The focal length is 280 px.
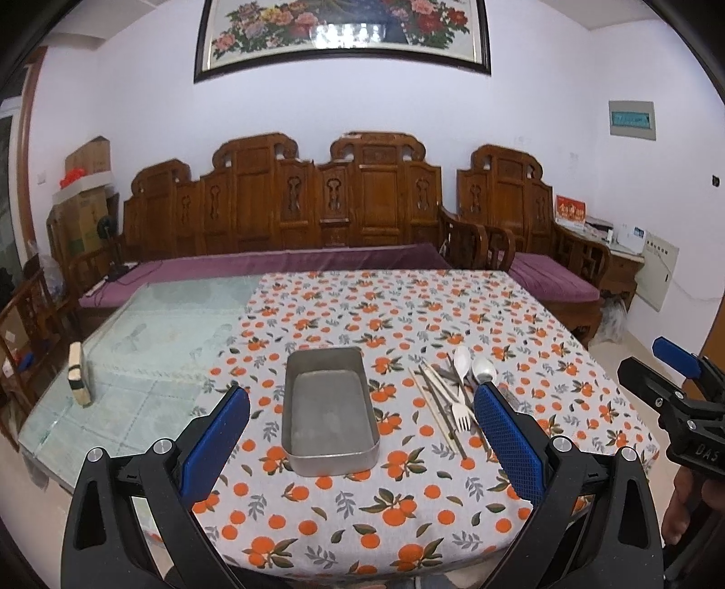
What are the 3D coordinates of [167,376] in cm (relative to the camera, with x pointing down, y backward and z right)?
(13.9, -45.5, -39.6)

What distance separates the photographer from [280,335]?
1.915 ft

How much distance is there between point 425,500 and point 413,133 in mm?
1610

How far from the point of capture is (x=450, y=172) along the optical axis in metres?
1.417

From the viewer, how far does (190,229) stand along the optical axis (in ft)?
4.604

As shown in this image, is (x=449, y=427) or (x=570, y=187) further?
(x=570, y=187)

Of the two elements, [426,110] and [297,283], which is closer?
[297,283]

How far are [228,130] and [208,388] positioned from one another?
4.973 feet

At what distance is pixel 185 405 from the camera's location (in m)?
0.396

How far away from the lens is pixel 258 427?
373 millimetres

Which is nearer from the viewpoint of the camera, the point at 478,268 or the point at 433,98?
the point at 478,268

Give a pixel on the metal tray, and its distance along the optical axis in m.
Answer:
[330,449], 0.348 m

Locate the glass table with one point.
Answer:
(150, 345)

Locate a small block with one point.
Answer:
(79, 378)

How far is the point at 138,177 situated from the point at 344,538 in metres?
2.137

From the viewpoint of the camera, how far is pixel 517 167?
53.18 inches

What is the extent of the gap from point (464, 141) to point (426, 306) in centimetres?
123.2

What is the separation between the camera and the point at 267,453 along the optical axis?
13.19 inches

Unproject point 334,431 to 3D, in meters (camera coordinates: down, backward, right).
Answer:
(0.178, -0.375, -0.040)

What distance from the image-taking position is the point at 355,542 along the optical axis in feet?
0.758
